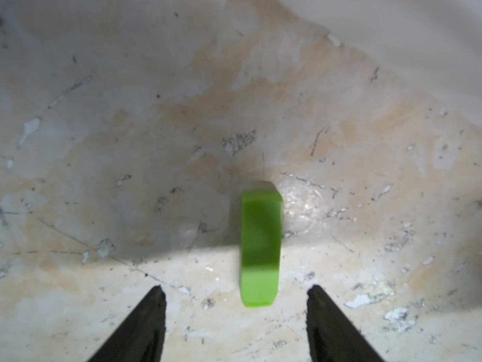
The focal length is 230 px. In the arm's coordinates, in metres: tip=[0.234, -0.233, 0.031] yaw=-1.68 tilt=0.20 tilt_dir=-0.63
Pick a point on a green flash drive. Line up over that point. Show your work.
Green flash drive: at (260, 244)
Spot straight below the gripper: (242, 273)
Gap right in the picture ≈ 0.008 m
Gap up in the picture ≈ 0.015 m
Picture right, in the arm's axes = (cos(yaw), sin(yaw)) = (cos(-1.68), sin(-1.68)) = (-0.109, -0.994)
Picture up, in the arm's axes = (-sin(yaw), cos(yaw)) = (0.994, -0.109)
Move = gap right · picture right + gap up · picture up = 0.008 · (-0.109, -0.994) + 0.015 · (0.994, -0.109) = (0.014, -0.010) m
Target = tip + move = (0.234, -0.233) + (0.014, -0.010) = (0.248, -0.243) m
Length of the move = √(0.014² + (-0.010)²) = 0.017 m
Lined up to begin with (within 0.02 m)? 0.017 < 0.02, so yes
